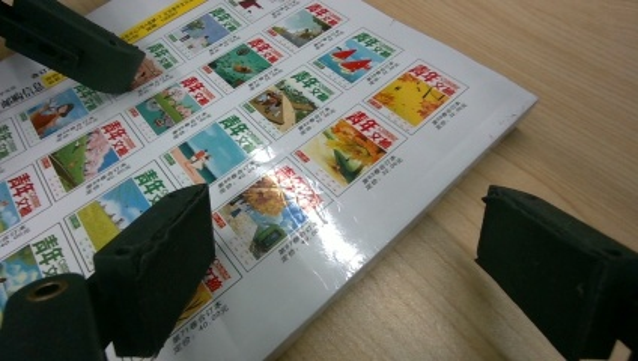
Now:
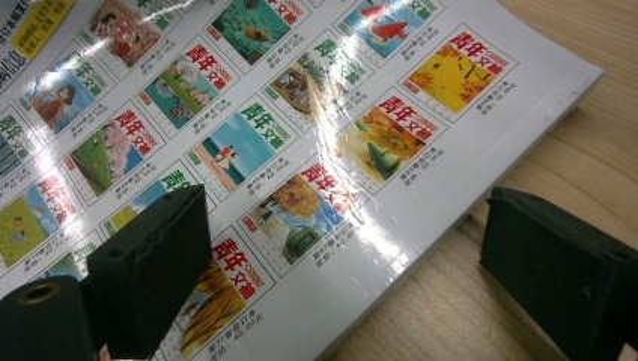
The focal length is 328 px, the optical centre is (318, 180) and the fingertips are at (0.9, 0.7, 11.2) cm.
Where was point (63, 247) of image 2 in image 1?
[22, 239]
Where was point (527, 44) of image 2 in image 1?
[477, 70]
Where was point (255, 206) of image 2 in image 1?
[224, 204]
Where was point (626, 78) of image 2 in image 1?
[556, 107]
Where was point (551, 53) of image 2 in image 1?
[496, 80]
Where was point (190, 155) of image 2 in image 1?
[165, 157]
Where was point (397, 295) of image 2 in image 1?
[355, 291]
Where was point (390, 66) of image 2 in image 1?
[356, 89]
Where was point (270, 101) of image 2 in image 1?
[247, 114]
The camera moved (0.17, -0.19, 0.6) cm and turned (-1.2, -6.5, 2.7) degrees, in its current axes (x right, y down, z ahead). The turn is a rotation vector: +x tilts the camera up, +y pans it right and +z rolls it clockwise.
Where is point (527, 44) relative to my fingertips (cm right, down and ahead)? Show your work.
In image 1: (477, 70)
Lens distortion: small
Corrected for the turn = (477, 70) rotated by (1.2, 6.5, -2.7) degrees = (521, 46)
Shift in x = 521 - 527 = -6 px, too small to triangulate
Depth ~ 11.5 cm
Right of the camera = (x - centre x) * depth / focal length = (527 - 318) * 11.5 / 328 = 7.3 cm
Down from the camera = (y - centre y) * depth / focal length = (44 - 180) * 11.5 / 328 = -4.8 cm
From the fingertips = (right, down, depth) - fingertips = (7.3, -4.8, 11.5) - (0.9, 0.7, 11.2) = (6.4, -5.5, 0.3) cm
Between the fingers? no
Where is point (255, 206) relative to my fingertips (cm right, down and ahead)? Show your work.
In image 1: (224, 204)
Lens distortion: small
Corrected for the turn = (224, 204) rotated by (1.2, 6.5, -2.7) degrees = (264, 200)
Shift in x = 264 - 255 = 9 px, too small to triangulate
Depth ~ 10.5 cm
Right of the camera = (x - centre x) * depth / focal length = (255 - 318) * 10.5 / 328 = -2.0 cm
Down from the camera = (y - centre y) * depth / focal length = (206 - 180) * 10.5 / 328 = 0.8 cm
From the fingertips = (right, down, depth) - fingertips = (-2.0, 0.8, 10.5) - (0.9, 0.7, 11.2) = (-2.9, 0.1, -0.7) cm
Between the fingers? maybe
